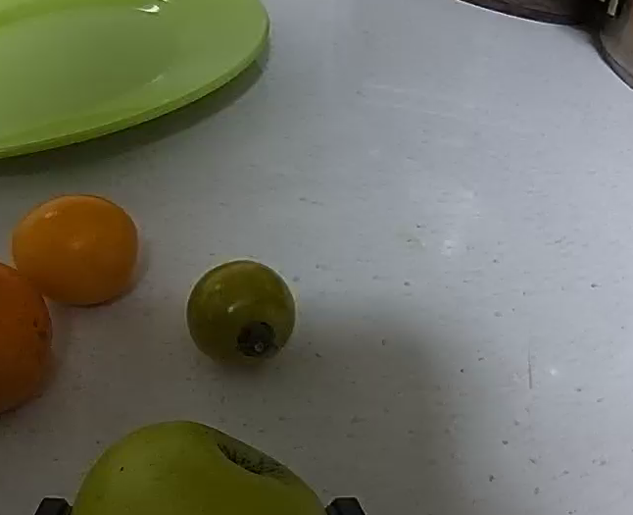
<question>depth of pixel [489, 173] relative to pixel [86, 358], how much more</question>
<answer>8.4 cm.</answer>
<question>Pixel [470, 362] — depth?</question>
<answer>17.2 cm.</answer>
<question>What is the distance between pixel [470, 362] and pixel [86, 358], measured point to point?</question>
<answer>11.0 cm.</answer>
<question>Is pixel [120, 265] nearer to the camera than pixel [603, 192], or the other way round?</question>
<answer>Pixel [120, 265].</answer>
<question>What's the camera's distance to pixel [66, 390]?</question>
<answer>14.9 cm.</answer>
